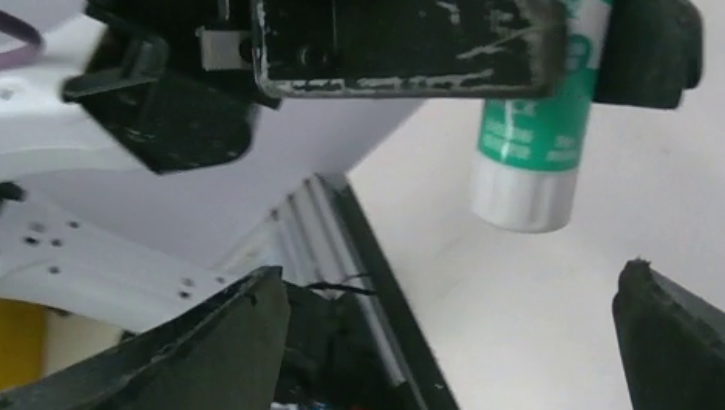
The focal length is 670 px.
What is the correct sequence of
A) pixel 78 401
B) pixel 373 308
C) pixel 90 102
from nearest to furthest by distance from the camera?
pixel 78 401 < pixel 90 102 < pixel 373 308

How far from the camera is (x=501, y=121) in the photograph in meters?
0.111

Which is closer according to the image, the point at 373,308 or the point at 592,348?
the point at 592,348

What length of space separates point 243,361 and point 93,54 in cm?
23.7

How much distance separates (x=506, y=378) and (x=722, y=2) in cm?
39.8

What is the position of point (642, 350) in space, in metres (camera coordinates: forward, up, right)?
(0.122, -0.028, 0.054)

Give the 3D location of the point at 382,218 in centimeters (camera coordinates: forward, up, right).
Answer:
(74.3, -1.5, 2.5)

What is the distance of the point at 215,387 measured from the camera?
4.22 inches

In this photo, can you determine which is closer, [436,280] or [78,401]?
[78,401]

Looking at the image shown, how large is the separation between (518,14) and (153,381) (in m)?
0.069

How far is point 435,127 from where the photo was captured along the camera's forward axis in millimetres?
761

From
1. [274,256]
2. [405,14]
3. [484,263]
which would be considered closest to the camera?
[405,14]

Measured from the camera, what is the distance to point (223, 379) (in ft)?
0.362

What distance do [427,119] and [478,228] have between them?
0.185 m

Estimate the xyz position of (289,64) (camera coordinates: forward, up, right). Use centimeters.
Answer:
(15.2, 3.1, -1.5)

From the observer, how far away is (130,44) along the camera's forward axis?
299 mm

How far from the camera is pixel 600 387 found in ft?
1.571

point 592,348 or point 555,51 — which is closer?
point 555,51

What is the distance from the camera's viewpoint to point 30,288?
1.516 feet

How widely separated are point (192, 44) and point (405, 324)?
42.5cm

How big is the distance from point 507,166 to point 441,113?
66.4 cm

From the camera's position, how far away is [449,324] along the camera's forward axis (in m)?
0.606

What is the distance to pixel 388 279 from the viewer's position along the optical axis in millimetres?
689
